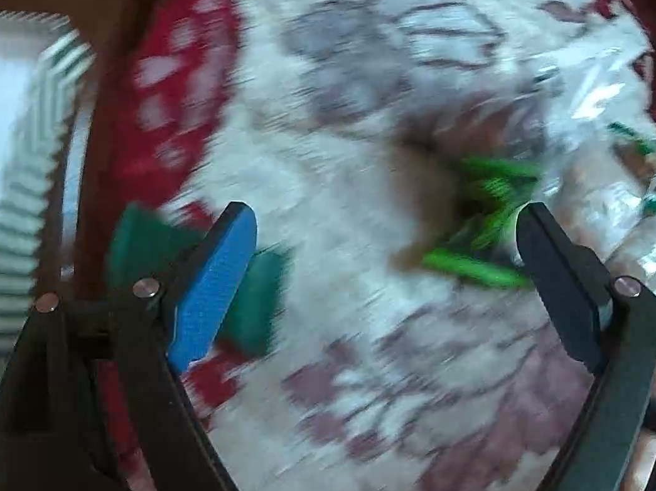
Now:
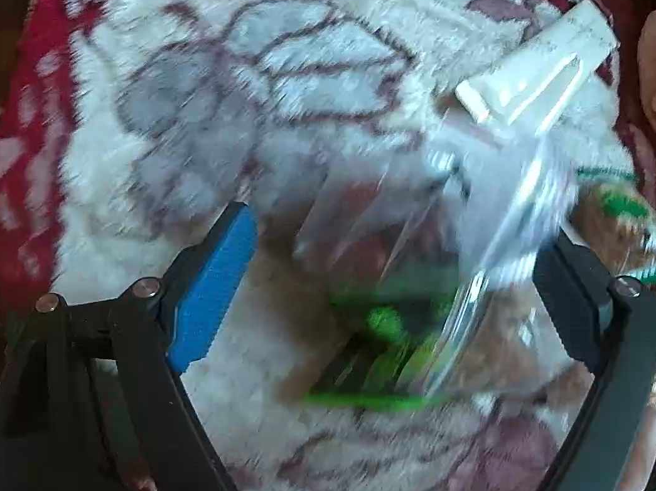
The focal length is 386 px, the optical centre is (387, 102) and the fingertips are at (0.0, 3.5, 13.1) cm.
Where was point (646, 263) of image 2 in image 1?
out of view
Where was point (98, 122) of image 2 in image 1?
[266, 47]
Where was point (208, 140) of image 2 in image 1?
[366, 65]
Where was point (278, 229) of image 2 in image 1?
[420, 125]
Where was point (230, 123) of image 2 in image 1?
[380, 57]
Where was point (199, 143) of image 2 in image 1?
[360, 66]
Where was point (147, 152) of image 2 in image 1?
[315, 69]
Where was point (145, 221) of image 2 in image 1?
[313, 114]
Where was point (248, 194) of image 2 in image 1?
[399, 102]
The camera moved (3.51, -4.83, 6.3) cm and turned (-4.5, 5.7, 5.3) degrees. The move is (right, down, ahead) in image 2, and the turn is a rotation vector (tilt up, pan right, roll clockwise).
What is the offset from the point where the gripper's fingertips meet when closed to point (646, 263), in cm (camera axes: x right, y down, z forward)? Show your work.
Match in image 1: out of view, so can't triangulate
Depth ≈ 13.0 cm
Right of the camera ≈ 11.3 cm
Down from the camera ≈ 7.0 cm
From the fingertips = (right, down, depth) − fingertips = (11.3, 7.0, 13.0) − (0.0, 3.5, 13.1) = (11.3, 3.5, -0.1) cm
If I closed now, would that point be between the fingertips? no
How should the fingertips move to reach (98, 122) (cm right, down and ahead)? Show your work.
Match in image 1: (266, 47)
Lens distortion: too large to triangulate
Depth ≈ 13.5 cm
Right of the camera ≈ -12.7 cm
Down from the camera ≈ 0.9 cm
From the fingertips = (right, down, depth) − fingertips = (-12.7, 0.9, 13.5) − (0.0, 3.5, 13.1) = (-12.7, -2.6, 0.4) cm
If I closed now, would that point be between the fingertips? no
